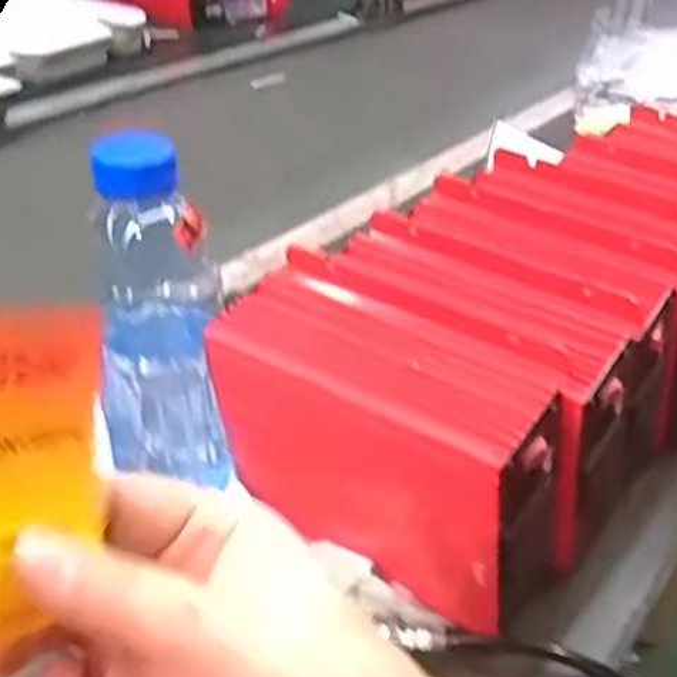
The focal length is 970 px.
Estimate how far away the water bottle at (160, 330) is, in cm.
50.8
